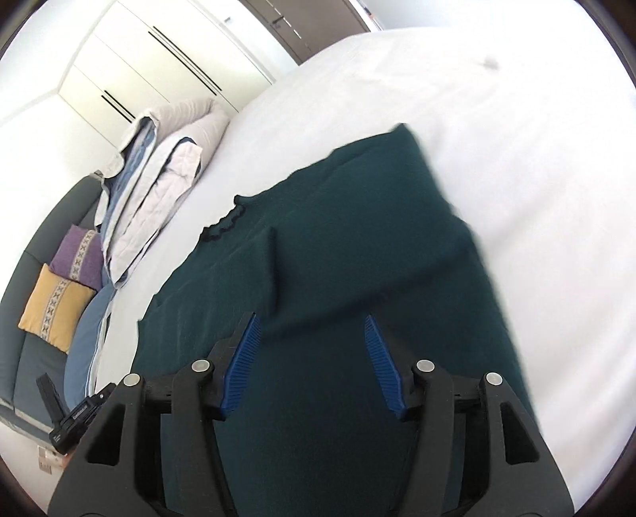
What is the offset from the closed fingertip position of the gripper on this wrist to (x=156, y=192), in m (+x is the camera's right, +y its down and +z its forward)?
(-0.472, -0.243, 0.485)

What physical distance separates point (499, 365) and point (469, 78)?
1.029 feet

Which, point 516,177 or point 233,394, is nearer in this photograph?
point 233,394

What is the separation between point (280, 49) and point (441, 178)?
2681 mm

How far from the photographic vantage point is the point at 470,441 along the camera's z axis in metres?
0.05

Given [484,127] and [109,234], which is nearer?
[484,127]

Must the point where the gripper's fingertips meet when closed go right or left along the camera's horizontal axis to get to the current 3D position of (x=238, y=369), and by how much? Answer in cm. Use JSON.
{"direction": "left", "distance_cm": 2.7}

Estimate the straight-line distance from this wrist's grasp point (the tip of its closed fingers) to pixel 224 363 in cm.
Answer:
6.2

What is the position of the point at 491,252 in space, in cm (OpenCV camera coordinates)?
(10.0, -0.5, 11.2)

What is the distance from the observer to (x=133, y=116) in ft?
5.54

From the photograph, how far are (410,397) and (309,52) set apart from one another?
2842 millimetres

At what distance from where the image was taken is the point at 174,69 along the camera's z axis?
142.8 cm

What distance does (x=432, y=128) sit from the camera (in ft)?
0.62

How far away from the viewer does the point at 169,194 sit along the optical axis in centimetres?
61.8

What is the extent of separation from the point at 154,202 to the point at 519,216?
807 millimetres

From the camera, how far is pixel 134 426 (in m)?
0.04

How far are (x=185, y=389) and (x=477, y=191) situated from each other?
0.19 m

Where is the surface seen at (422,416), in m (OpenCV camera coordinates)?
(0.030, 0.042, 0.053)

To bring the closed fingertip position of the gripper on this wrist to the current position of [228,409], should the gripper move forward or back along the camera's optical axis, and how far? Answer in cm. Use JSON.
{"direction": "back", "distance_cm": 6.9}

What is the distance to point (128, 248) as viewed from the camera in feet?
2.18

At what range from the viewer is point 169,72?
1.44 m

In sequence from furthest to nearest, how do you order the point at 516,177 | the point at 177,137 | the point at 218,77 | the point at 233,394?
the point at 218,77
the point at 177,137
the point at 516,177
the point at 233,394

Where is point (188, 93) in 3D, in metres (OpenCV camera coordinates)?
(-1.119, -1.515, 1.636)

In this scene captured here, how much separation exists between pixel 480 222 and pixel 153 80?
104.06 inches

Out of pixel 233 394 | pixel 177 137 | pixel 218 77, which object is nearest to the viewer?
pixel 233 394

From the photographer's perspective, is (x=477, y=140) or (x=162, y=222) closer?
(x=477, y=140)

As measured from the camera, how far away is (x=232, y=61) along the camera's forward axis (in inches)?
58.65
